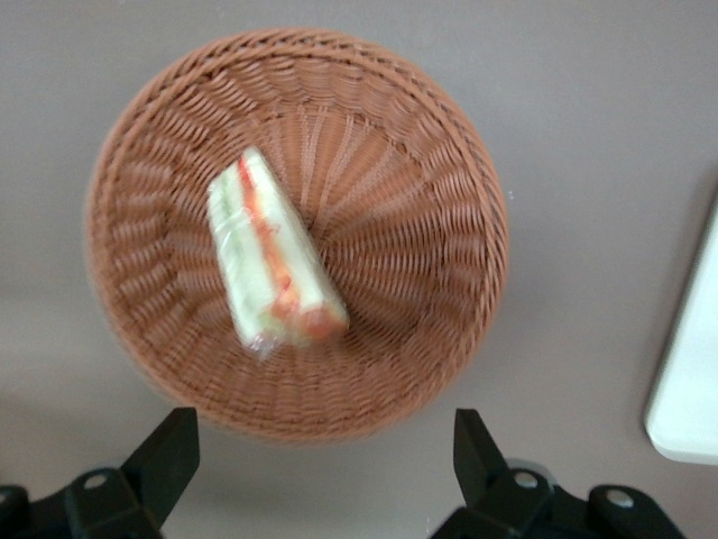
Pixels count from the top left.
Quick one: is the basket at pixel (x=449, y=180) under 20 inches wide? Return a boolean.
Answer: true
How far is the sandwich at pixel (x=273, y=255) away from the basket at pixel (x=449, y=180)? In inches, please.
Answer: Around 6 inches.
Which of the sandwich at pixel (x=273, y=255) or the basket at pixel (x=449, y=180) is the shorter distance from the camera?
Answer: The sandwich, I think.
